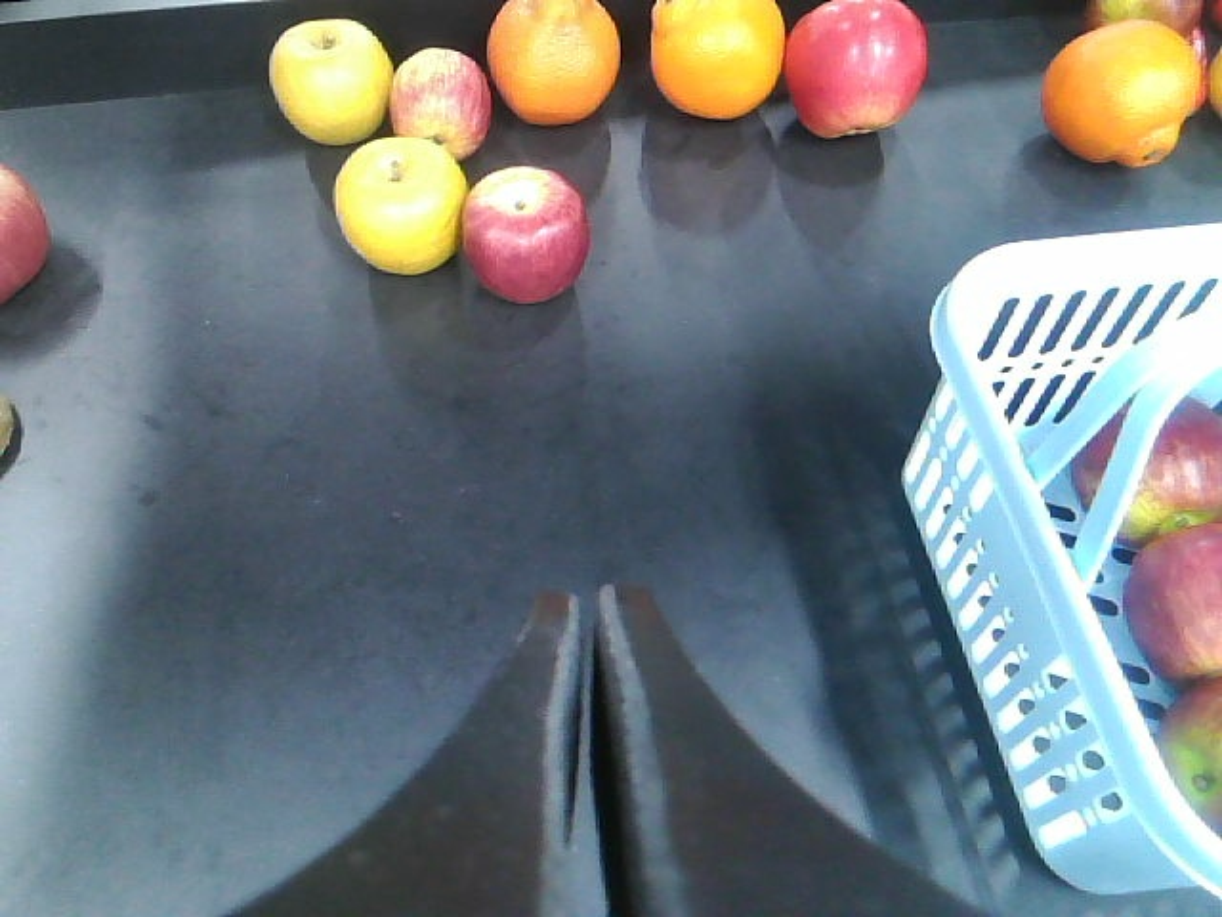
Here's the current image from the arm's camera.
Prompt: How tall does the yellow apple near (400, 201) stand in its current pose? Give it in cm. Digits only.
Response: 6.5

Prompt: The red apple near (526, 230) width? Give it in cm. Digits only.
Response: 7.4

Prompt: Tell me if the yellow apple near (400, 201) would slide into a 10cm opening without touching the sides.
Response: Yes.

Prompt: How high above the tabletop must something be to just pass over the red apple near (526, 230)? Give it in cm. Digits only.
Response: 6.6

